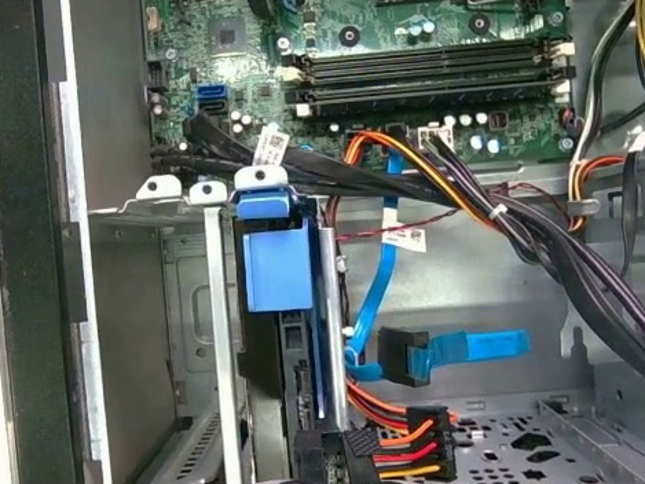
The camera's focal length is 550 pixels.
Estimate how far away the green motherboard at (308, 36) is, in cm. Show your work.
Real size ≈ 24.2 cm
Opposite edges: (146, 36), (568, 36)
Size in pixels = 568 − 146 = 422 px
Distance = focal length × real size / size in pixels = 550 × 24.2 / 422 = 31.5 cm
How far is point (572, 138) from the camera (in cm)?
30.8
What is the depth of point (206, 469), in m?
0.235
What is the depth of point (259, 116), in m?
0.318
